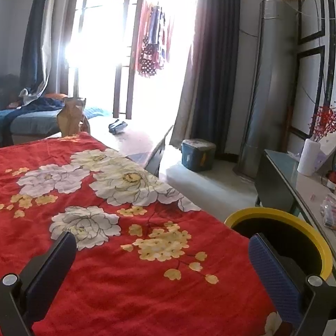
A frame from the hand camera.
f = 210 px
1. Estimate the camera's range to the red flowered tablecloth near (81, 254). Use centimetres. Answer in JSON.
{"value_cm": 24.4}
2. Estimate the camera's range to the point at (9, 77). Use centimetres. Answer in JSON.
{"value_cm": 220.5}
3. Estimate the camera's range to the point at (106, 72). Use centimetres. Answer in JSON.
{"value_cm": 248.0}
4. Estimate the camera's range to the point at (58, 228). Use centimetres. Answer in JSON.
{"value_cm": 28.0}
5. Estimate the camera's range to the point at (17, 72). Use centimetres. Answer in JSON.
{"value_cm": 234.7}
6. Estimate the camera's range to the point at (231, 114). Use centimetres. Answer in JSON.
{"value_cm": 212.4}
